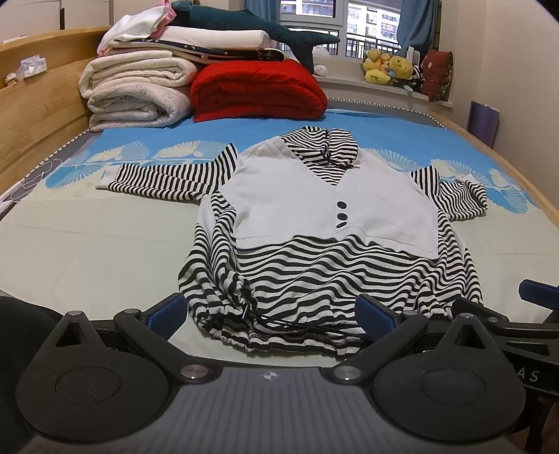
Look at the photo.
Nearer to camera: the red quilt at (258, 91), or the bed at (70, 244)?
the bed

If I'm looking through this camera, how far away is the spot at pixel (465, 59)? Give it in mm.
approx. 1080 mm

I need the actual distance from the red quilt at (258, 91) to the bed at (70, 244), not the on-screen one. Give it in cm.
approx. 89.9 cm

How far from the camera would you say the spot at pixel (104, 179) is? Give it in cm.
approx. 64.1 cm

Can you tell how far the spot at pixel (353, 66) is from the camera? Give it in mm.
approx. 1537 mm

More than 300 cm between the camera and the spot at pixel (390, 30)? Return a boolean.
false

